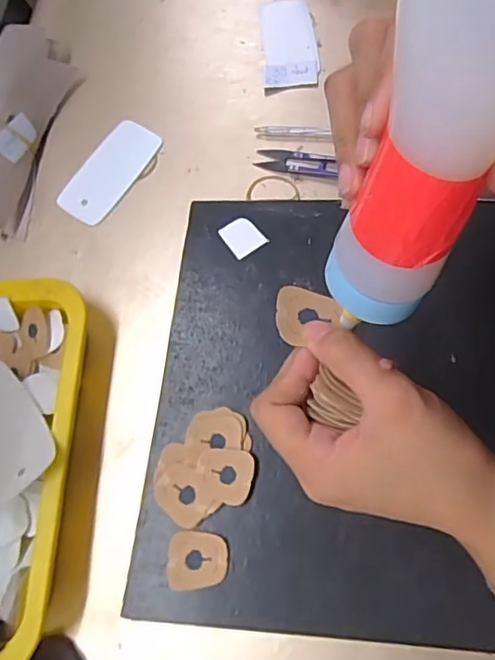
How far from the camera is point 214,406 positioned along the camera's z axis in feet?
1.41

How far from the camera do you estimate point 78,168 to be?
526 millimetres

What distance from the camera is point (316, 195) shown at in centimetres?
47.4

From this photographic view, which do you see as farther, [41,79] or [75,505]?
[41,79]

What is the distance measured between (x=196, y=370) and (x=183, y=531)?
106 millimetres

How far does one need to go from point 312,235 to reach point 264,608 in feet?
0.85

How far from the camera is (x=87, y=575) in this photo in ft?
1.47

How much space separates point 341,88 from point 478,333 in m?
0.25

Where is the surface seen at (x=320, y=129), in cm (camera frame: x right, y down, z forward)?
(7.0, -18.7, 48.2)

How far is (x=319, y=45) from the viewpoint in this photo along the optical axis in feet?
1.66

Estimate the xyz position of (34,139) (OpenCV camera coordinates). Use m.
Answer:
(-0.192, -0.183, 0.526)

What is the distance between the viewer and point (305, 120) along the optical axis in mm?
488

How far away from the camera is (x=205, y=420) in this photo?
0.42 m

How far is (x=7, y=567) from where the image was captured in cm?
43.6

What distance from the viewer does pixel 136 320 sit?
47.1 cm

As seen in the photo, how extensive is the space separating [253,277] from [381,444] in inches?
9.22

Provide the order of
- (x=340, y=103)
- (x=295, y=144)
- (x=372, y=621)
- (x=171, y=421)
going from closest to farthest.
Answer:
(x=340, y=103), (x=372, y=621), (x=171, y=421), (x=295, y=144)

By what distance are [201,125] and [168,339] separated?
208mm

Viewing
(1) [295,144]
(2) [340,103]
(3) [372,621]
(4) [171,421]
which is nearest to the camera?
(2) [340,103]

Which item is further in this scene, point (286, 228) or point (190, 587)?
point (286, 228)

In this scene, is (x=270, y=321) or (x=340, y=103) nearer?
(x=340, y=103)

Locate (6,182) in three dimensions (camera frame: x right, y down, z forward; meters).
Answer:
(-0.204, -0.136, 0.506)

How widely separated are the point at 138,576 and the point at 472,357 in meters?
0.27
